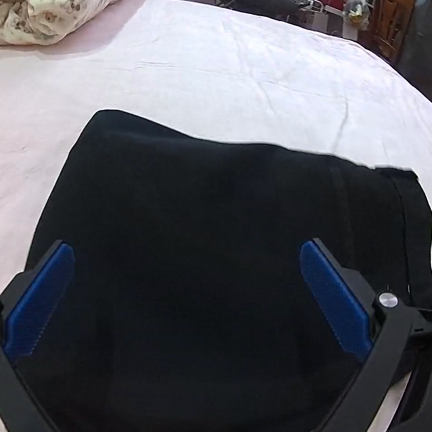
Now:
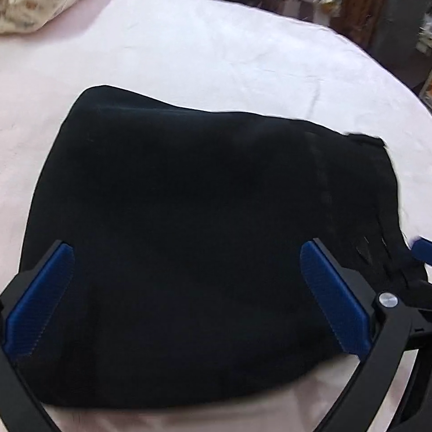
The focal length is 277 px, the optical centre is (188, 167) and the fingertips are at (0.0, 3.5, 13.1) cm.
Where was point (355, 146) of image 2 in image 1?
[384, 180]
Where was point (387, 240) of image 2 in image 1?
[413, 286]
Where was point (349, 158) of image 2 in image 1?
[376, 196]
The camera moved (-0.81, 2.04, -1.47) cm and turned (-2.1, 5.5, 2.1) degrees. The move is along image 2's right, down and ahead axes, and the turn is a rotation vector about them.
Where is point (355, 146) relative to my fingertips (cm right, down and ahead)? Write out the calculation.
Same point in image 1: (384, 180)
Lens distortion: too large to triangulate
Depth by eye: about 23.2 cm
Right of the camera: about 16.2 cm
Down from the camera: about -2.1 cm
Offset = (right, down, depth) - fingertips = (16.2, -2.1, 23.2) - (0.0, 3.5, 13.1) = (16.2, -5.6, 10.1) cm
Between the fingers? no
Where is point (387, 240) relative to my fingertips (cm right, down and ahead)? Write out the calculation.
Same point in image 1: (413, 286)
Lens distortion: too large to triangulate
Depth by eye: about 19.1 cm
Right of the camera: about 17.6 cm
Down from the camera: about 6.4 cm
Offset = (right, down, depth) - fingertips = (17.6, 6.4, 19.1) - (0.0, 3.5, 13.1) = (17.6, 2.9, 6.0) cm
Between the fingers? no
